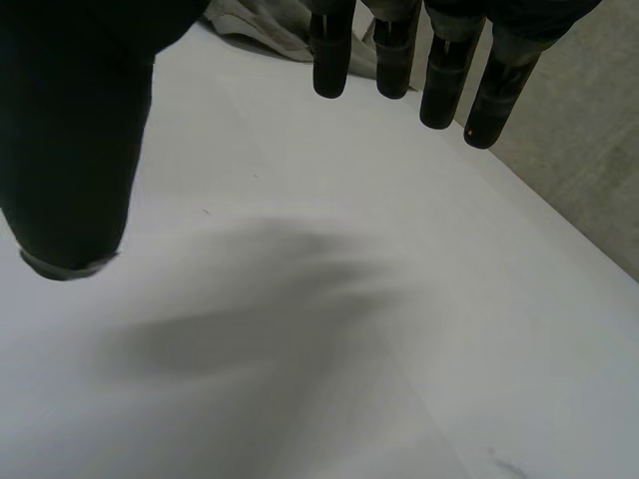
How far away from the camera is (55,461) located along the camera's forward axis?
11.3 cm

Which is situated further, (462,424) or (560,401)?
(560,401)

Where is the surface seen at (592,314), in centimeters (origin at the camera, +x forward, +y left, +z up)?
(37.1, -26.3, -7.5)

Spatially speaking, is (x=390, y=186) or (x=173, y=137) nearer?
(x=173, y=137)

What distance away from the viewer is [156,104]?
0.920 feet

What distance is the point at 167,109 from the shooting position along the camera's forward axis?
0.924 feet

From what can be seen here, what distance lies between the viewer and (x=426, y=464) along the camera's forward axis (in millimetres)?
167

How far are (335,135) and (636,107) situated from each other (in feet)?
1.54

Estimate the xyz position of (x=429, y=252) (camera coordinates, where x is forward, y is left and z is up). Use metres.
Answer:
(0.303, -0.088, -0.013)

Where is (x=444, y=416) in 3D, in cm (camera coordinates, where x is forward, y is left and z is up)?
(19.1, -6.3, -8.8)

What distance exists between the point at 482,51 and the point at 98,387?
0.80 m

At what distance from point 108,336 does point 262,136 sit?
0.21m

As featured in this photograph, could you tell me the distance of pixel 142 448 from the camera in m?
0.12

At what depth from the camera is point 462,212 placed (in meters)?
0.40

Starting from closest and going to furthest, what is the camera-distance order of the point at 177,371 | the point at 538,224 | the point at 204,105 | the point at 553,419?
the point at 177,371
the point at 553,419
the point at 204,105
the point at 538,224

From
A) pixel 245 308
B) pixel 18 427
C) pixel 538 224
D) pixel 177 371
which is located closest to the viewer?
pixel 18 427

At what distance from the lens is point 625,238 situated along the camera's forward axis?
564 mm

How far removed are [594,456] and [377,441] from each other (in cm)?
14.9

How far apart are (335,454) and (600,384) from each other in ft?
0.79

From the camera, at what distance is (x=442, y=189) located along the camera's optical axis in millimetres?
421

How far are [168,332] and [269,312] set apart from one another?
0.05m

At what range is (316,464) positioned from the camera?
0.14 meters
